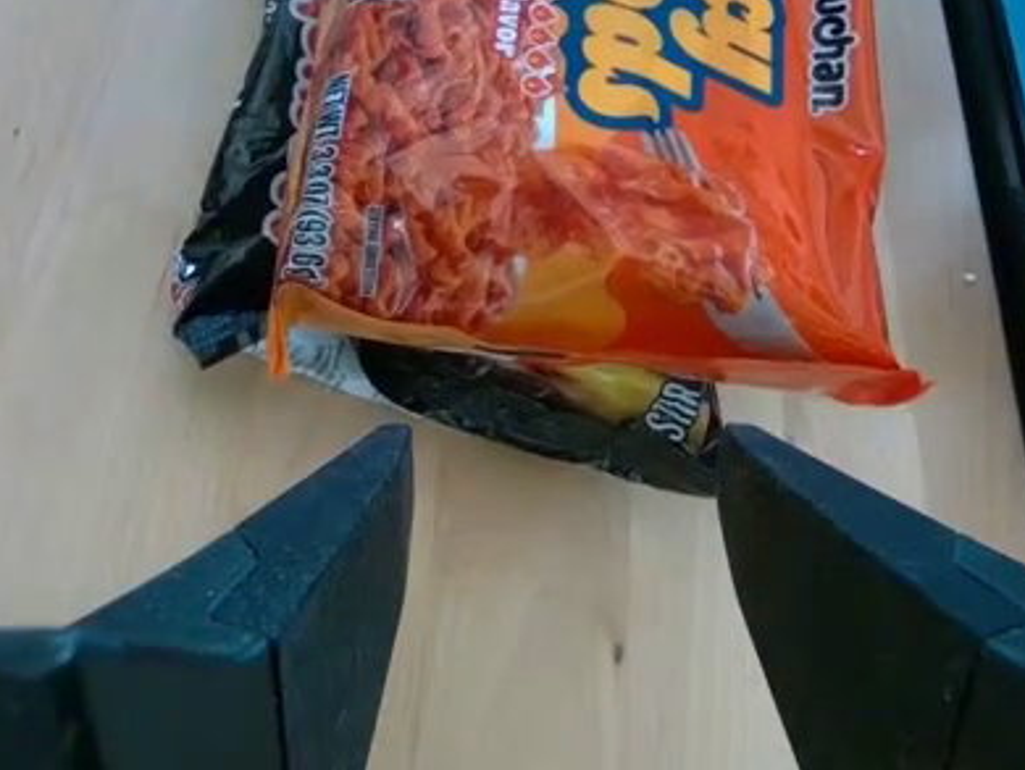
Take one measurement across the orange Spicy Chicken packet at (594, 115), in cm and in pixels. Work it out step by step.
Actual size ≈ 10.5 cm
Opposite edges: (306, 115), (879, 115)
Apparent size = 879 - 306 = 573 px
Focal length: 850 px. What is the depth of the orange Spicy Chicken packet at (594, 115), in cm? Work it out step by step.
Depth = focal length * actual size / apparent size = 850 * 10.5 / 573 = 15.6 cm
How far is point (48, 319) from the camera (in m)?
0.170
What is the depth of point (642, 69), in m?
0.151
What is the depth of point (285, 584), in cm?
6.5
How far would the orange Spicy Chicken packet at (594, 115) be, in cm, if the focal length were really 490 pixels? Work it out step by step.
Depth = focal length * actual size / apparent size = 490 * 10.5 / 573 = 9.0 cm
